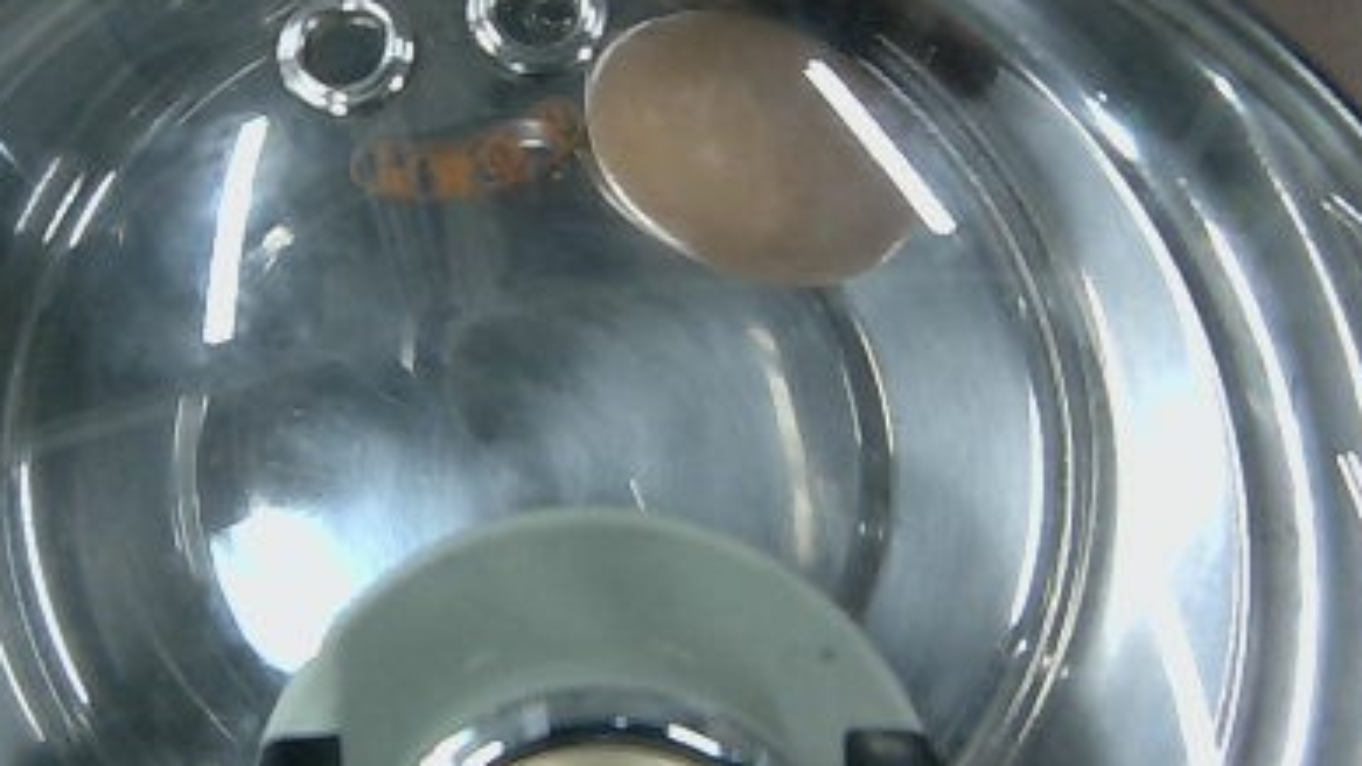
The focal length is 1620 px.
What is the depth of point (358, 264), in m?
0.292
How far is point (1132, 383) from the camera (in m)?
0.245
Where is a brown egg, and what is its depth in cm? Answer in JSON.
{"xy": [737, 134], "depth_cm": 26.6}
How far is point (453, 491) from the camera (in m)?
0.300
